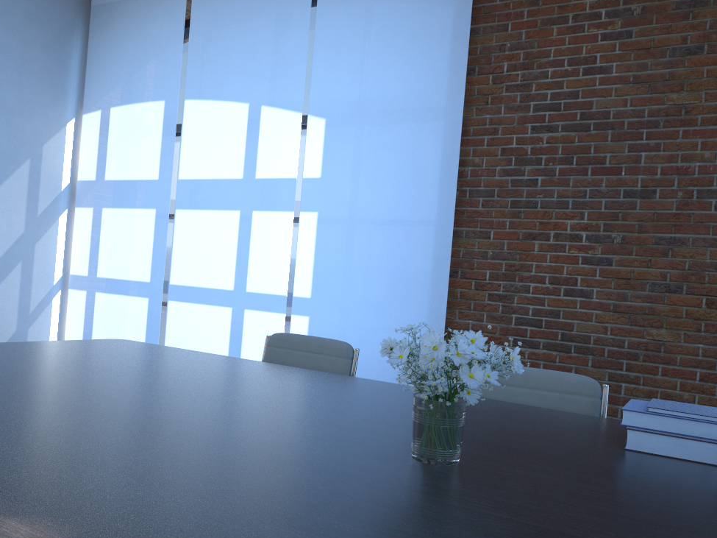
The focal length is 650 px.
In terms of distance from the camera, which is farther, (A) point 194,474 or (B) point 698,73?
(B) point 698,73

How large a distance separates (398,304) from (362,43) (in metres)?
1.85

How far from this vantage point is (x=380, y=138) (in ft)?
14.8

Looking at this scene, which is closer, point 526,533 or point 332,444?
point 526,533

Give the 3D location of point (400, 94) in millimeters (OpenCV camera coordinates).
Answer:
(284, -1176, 4443)

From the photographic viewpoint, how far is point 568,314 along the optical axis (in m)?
3.86

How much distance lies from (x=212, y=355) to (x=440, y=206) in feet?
6.35

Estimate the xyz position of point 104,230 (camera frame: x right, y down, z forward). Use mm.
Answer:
(-2265, -340, 5857)

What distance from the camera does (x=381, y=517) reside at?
40.8 inches

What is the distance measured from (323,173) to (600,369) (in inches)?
90.4

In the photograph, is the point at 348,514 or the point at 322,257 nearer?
the point at 348,514

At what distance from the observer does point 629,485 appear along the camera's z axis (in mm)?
1347

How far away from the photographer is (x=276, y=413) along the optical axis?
1782mm

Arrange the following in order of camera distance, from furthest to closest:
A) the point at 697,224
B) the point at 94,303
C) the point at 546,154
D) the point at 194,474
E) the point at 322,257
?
the point at 94,303
the point at 322,257
the point at 546,154
the point at 697,224
the point at 194,474

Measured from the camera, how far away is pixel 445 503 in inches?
44.7

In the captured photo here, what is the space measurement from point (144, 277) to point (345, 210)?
204 centimetres

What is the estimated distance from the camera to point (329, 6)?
188 inches

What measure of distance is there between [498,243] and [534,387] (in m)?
1.79

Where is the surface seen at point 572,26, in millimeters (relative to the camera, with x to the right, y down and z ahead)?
(1292, -1459, 3974)

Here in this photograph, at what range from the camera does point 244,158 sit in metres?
5.10

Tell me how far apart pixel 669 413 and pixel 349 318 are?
2.98 meters

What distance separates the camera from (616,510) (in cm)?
117

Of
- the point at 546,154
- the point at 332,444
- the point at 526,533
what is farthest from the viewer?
the point at 546,154
